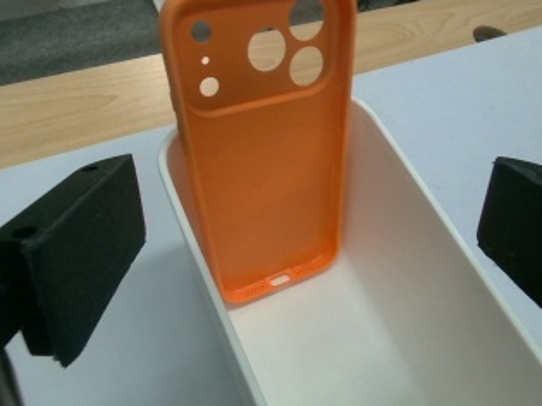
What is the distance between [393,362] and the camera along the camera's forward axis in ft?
0.66

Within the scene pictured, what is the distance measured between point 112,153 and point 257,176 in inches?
5.05

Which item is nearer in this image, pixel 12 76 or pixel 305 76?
pixel 305 76

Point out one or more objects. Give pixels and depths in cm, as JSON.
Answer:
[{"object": "case", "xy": [262, 145], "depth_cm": 16.7}, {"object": "bin", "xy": [429, 341], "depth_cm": 17.4}]

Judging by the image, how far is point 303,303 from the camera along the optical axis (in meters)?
0.21

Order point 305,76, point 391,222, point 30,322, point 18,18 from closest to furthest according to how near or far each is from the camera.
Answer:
point 30,322 < point 391,222 < point 305,76 < point 18,18

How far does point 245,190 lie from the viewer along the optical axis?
17.6cm

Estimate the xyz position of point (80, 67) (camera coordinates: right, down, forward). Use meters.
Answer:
(-0.550, -0.390, 1.099)

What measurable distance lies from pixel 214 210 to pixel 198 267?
0.05 meters

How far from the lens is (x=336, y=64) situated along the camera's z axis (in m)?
0.16

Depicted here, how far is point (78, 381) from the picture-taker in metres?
0.18

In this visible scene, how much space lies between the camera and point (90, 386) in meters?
0.18

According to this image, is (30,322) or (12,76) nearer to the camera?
(30,322)

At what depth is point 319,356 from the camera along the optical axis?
0.20 metres

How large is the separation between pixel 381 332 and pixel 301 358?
48 mm

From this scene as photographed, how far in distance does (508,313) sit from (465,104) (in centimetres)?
24.4

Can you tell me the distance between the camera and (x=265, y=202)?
0.18 m

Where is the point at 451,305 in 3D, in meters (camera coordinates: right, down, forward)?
(0.075, 0.043, 0.152)
